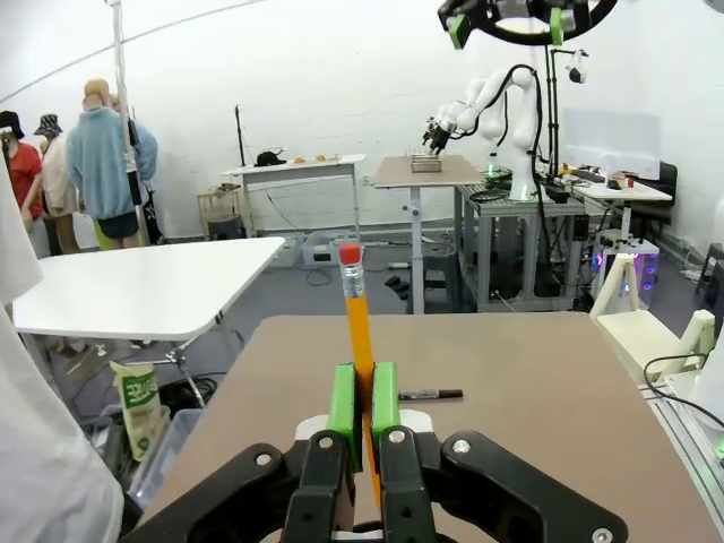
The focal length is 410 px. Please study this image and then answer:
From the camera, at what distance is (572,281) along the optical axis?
224.9cm

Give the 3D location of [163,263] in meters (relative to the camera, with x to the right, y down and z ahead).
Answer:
(-0.590, -0.051, 1.103)

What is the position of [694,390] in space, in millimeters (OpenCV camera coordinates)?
(620, 208, 576)

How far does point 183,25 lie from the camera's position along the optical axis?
348.1 cm

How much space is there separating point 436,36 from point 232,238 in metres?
2.73

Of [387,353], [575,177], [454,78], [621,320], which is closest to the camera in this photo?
[387,353]

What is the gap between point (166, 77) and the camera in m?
3.72

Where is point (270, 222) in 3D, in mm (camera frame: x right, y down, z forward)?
(-1020, -628, 4342)

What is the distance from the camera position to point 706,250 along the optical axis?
2.65 meters

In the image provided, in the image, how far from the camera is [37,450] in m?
0.32

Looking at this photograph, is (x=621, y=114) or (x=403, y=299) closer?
(x=621, y=114)

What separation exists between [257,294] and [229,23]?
9.277 ft

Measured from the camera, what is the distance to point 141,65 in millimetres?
3662

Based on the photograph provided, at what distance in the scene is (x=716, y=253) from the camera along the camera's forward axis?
2.18 meters

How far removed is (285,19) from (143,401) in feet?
12.03

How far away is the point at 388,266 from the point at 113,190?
2133 millimetres

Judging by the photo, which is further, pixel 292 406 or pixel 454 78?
pixel 454 78

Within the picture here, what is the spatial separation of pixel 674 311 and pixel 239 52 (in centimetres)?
450.5

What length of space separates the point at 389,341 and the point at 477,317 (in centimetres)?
17.0

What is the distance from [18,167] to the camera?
1.88 meters

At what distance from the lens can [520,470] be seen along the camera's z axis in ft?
0.30

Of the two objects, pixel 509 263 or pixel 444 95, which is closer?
pixel 509 263

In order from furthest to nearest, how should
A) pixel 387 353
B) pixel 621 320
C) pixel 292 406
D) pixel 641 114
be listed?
pixel 641 114
pixel 621 320
pixel 387 353
pixel 292 406
